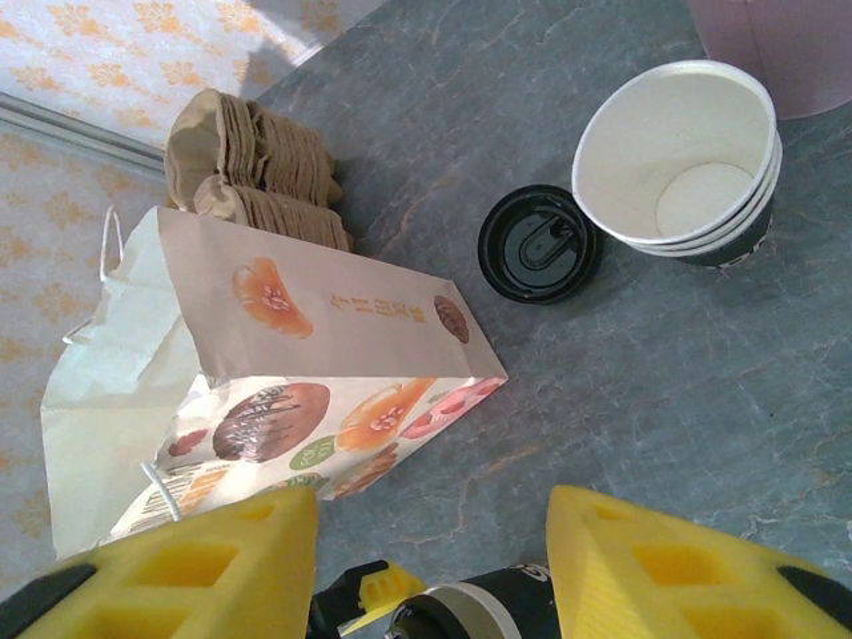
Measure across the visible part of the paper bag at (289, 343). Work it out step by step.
True size ≈ 32.9 cm
Edges: (45, 395), (466, 306)
Size in pixels = √((466 − 45)² + (395 − 306)²) = 430 px
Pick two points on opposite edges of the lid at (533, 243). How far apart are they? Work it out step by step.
True size ≈ 9.2 cm
Edges: (500, 201), (573, 293)
Size in pixels = √((573 − 500)² + (293 − 201)²) = 117 px
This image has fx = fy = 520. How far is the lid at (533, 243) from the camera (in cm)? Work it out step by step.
Distance = focal length × true size ÷ size in pixels = 520 × 9.2 ÷ 117 = 40.9 cm
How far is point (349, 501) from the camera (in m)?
0.54
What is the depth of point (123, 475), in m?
0.34
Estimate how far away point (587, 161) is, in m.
0.27
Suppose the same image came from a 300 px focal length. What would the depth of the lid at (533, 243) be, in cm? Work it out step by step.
Distance = focal length × true size ÷ size in pixels = 300 × 9.2 ÷ 117 = 23.6 cm
